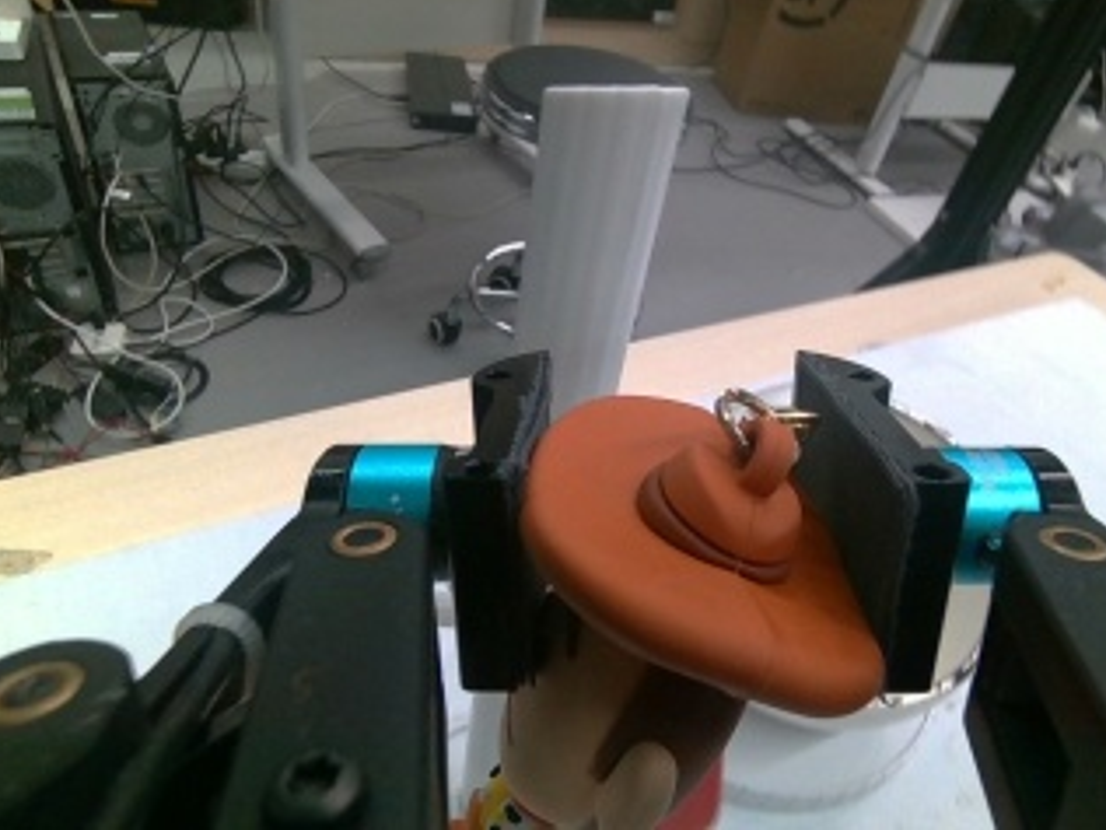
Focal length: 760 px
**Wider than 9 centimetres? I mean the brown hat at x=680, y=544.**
nope

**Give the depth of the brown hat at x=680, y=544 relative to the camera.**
8.2 centimetres

